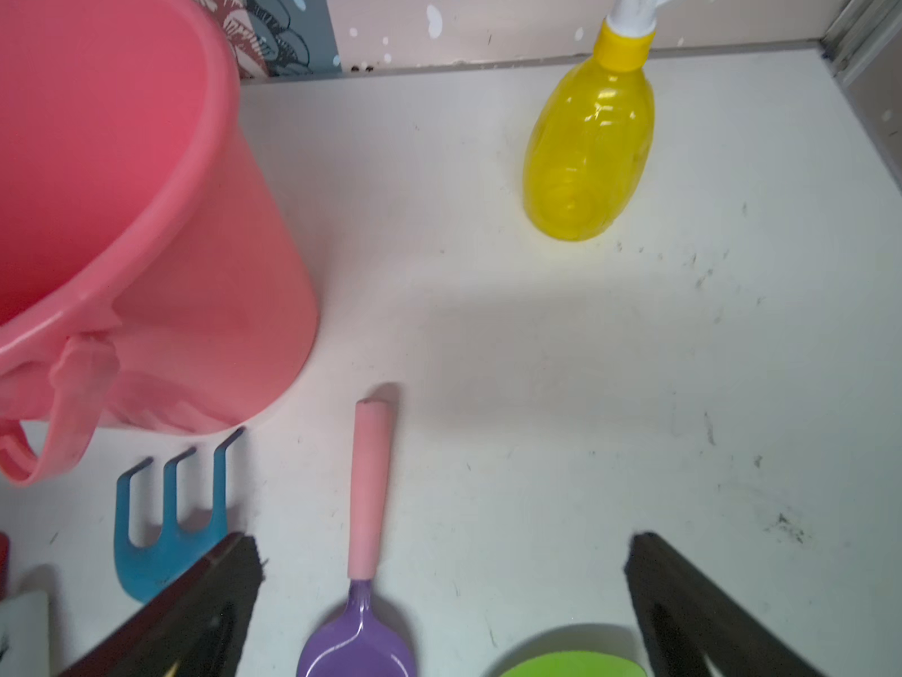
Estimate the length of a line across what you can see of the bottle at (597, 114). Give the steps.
True size: about 7.1 cm
Endpoints: (548, 100), (652, 131)
Size in pixels = sqrt((652 - 548)^2 + (131 - 100)^2) = 109 px
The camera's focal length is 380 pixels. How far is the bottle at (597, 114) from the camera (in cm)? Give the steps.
Distance from the camera = focal length * true size / size in pixels = 380 * 7.1 / 109 = 24.8 cm
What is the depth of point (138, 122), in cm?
23.4
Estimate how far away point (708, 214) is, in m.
0.331
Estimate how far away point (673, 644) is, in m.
0.080
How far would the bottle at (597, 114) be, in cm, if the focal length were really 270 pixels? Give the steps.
Distance from the camera = focal length * true size / size in pixels = 270 * 7.1 / 109 = 17.6 cm
